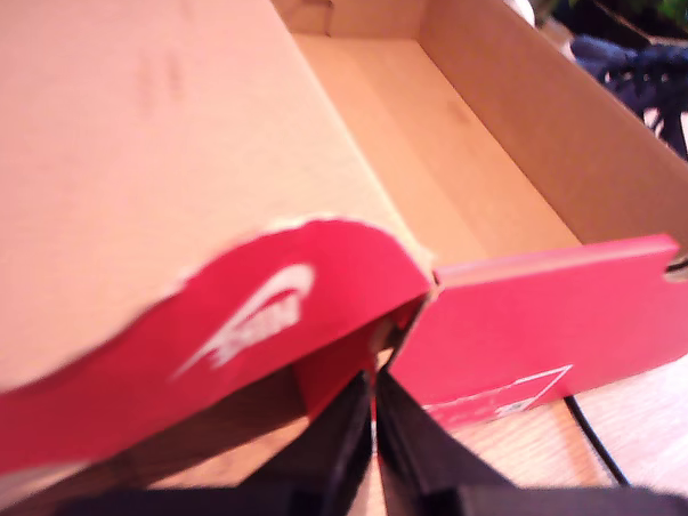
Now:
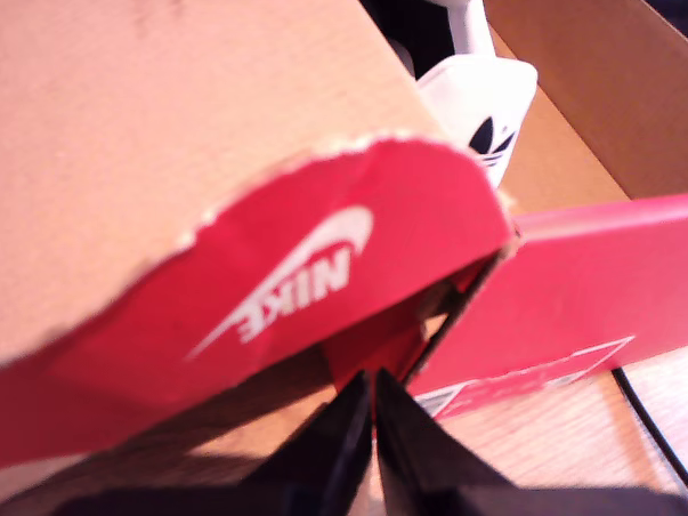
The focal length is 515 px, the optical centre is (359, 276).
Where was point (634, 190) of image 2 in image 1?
[584, 234]
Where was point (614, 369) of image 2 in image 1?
[565, 396]
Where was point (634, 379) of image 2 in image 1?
[588, 405]
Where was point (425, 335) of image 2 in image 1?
[383, 362]
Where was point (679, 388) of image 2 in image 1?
[629, 413]
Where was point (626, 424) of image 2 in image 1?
[580, 446]
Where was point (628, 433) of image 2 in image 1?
[581, 454]
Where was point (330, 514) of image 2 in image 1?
on the gripper
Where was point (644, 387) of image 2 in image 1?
[597, 412]
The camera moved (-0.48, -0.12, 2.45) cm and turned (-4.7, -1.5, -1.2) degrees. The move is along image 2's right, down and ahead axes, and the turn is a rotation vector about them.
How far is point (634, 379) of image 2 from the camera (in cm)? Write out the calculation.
Match in image 1: (588, 405)
Lens distortion: small
Without the rotation = (588, 405) rotated by (4.7, 1.5, 1.2) degrees = (598, 367)
Disparity in x = 598 − 634 = -36 px
Pixels from centre = 598 − 359 = 239 px
Depth = (focal length × move right − pixels from centre × move ahead) ÷ disparity = (515 × (-0.48) − 239 × 2.45) ÷ (-36) = (-247.2 − 585.55) ÷ (-36) = -832.75 ÷ (-36) = 23.1 cm
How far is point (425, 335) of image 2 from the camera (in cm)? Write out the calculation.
Match in image 1: (383, 362)
Lens distortion: small
Without the rotation = (383, 362) rotated by (4.7, 1.5, 1.2) degrees = (395, 320)
Disparity in x = 395 − 425 = -30 px
Pixels from centre = 395 − 359 = 36 px
Depth = (focal length × move right − pixels from centre × move ahead) ÷ disparity = (515 × (-0.48) − 36 × 2.45) ÷ (-30) = (-247.2 − 88.2) ÷ (-30) = -335.4 ÷ (-30) = 11.2 cm
